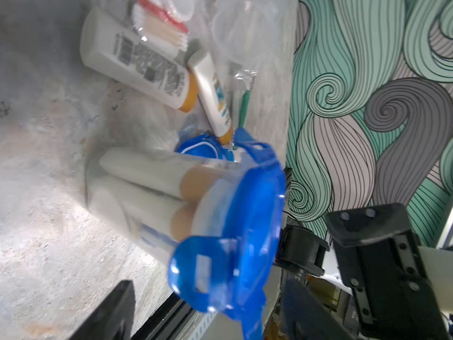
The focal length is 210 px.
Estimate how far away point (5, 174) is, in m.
0.142
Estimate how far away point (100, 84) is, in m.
0.179
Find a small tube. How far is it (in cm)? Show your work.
Position in the image: (212, 96)
Edge pixels: (196, 51), (227, 143)
Apparent size = sqrt((227 - 196)^2 + (143 - 51)^2) = 97 px
Actual size ≈ 12.2 cm
Distance = focal length * actual size / apparent size = 210 * 12.2 / 97 = 26.4 cm
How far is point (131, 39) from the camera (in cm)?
17.1
